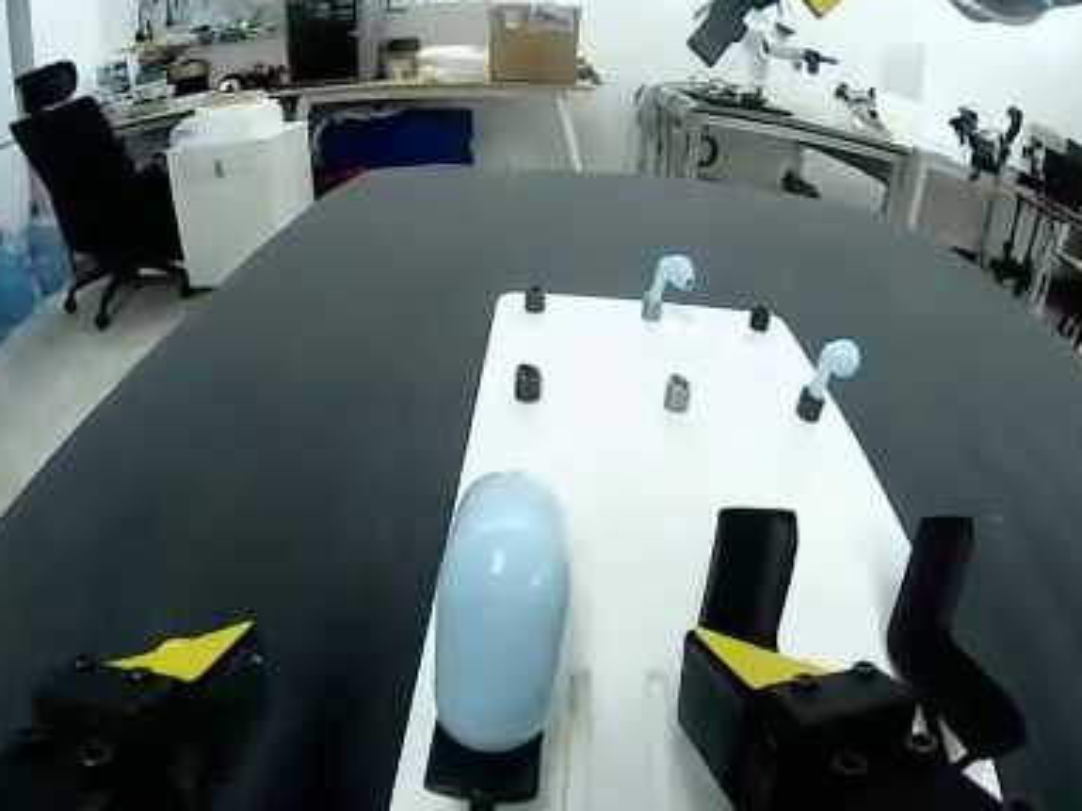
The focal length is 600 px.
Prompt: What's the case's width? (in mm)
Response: The case: about 23 mm.

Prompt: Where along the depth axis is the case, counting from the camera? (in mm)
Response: Somewhere near 96 mm.

